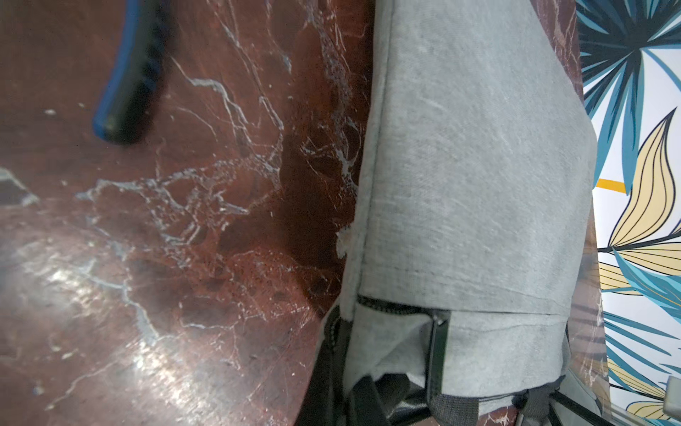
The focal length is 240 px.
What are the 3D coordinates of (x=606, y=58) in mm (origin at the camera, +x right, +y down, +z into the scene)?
(398, -214, 354)

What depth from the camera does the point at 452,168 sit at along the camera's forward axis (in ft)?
0.348

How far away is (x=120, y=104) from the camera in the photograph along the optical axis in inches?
3.71

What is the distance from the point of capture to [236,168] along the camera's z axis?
0.127 meters

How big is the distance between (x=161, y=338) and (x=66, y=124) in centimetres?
9.5

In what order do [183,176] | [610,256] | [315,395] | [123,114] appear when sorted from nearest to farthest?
[315,395] < [123,114] < [183,176] < [610,256]

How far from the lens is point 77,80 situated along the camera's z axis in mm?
95

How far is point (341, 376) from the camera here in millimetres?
73

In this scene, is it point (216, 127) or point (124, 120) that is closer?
point (124, 120)

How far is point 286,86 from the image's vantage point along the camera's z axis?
13.7 centimetres

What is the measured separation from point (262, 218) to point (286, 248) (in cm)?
2.3

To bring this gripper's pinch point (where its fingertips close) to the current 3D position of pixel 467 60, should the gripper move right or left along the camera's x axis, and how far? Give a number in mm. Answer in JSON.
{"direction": "right", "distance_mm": 70}

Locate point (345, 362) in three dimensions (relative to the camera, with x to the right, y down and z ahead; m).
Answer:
(0.002, 0.045, 0.076)

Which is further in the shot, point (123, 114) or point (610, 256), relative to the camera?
point (610, 256)

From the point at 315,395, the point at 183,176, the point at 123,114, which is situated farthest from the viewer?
the point at 183,176

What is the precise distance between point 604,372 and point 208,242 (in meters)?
0.904

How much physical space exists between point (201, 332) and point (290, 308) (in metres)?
0.048

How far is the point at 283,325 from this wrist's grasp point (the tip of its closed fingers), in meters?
0.064

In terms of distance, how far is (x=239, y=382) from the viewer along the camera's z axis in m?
0.136

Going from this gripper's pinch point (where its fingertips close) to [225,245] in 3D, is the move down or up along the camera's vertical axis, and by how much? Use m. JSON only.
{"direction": "up", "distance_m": 0.034}

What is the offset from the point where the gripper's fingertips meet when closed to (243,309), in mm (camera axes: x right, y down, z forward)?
(-54, 0, 39)

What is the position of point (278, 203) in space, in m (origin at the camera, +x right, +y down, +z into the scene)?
(-0.036, -0.005, 0.140)

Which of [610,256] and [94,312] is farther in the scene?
[610,256]

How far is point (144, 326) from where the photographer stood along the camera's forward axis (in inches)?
4.41

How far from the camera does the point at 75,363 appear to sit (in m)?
0.101

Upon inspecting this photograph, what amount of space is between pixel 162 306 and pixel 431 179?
0.446 feet

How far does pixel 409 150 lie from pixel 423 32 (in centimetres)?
5.6
